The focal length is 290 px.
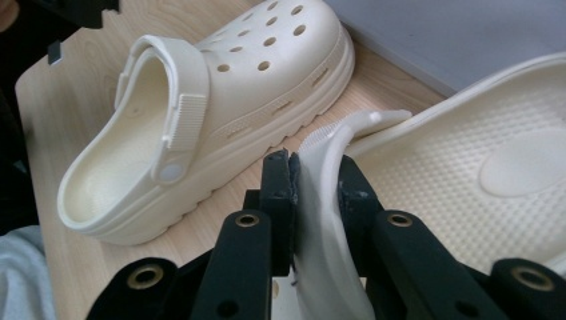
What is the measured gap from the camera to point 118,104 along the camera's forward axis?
0.230m

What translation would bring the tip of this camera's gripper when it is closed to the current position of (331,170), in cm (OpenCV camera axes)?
(0.7, -0.3, -2.1)

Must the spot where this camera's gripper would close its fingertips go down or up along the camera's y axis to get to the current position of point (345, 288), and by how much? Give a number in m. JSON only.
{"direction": "down", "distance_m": 0.028}

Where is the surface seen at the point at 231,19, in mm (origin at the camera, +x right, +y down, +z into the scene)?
(-58, -160, 329)

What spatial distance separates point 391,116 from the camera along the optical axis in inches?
6.13

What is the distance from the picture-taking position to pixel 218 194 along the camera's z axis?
9.40 inches

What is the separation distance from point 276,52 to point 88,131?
0.254 m

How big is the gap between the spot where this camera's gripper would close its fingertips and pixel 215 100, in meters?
0.095

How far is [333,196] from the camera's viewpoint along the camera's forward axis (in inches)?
3.36

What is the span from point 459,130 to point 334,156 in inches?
4.86

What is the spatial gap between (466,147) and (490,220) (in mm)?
45

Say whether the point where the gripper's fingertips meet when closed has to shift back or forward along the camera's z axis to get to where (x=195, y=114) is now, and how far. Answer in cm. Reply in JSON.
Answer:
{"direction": "forward", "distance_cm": 5.9}

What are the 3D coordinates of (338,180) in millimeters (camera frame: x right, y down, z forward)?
(17, 6, 90)

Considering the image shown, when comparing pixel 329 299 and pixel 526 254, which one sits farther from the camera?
pixel 526 254

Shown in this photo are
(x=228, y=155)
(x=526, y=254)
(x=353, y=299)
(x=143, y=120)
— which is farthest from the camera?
(x=143, y=120)

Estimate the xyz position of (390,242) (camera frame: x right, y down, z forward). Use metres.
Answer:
(0.024, 0.019, 0.066)

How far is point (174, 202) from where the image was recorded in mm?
217

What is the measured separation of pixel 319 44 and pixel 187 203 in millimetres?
153

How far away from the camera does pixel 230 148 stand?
0.706ft

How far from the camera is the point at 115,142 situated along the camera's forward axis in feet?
0.779

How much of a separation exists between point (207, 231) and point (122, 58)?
271mm

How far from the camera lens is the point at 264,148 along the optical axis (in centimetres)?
23.5

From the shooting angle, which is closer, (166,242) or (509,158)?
(509,158)

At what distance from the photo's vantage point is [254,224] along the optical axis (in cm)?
7.2

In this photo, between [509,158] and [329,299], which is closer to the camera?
[329,299]

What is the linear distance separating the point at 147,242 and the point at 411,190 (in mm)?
209

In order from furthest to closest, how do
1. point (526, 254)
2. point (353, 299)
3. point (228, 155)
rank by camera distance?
point (228, 155) → point (526, 254) → point (353, 299)
